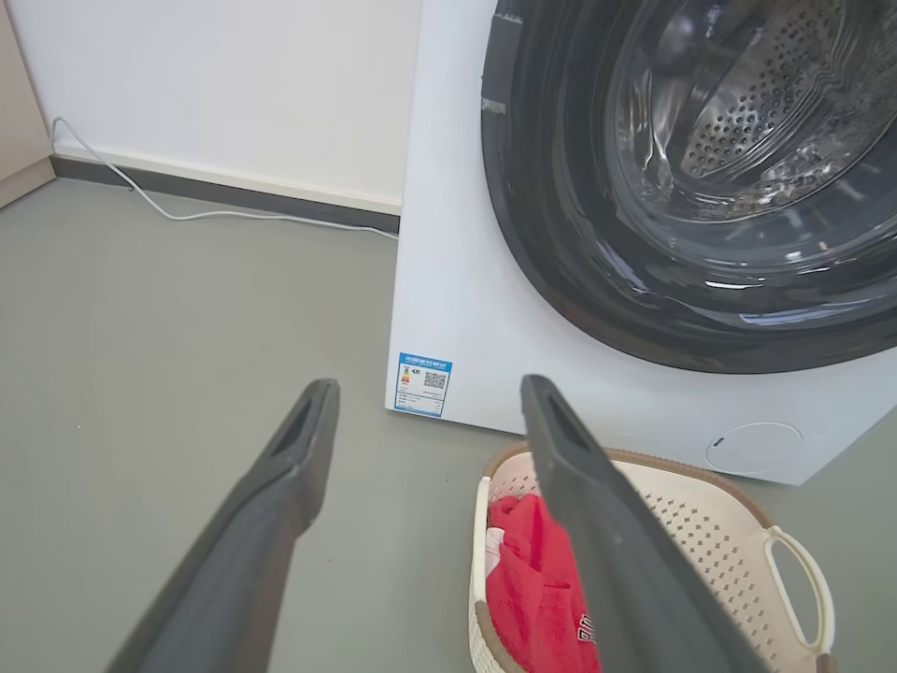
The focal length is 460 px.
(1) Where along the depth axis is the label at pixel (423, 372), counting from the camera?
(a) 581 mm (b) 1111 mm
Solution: a
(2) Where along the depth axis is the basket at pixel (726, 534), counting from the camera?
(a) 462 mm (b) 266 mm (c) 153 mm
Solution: a
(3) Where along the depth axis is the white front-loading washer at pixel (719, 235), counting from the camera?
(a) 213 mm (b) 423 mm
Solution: b
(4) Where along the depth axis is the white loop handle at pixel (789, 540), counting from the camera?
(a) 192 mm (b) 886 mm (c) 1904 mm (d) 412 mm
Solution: d
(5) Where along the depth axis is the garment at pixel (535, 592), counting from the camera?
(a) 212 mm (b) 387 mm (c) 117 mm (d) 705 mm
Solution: b
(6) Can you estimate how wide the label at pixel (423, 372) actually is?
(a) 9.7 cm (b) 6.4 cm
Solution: b
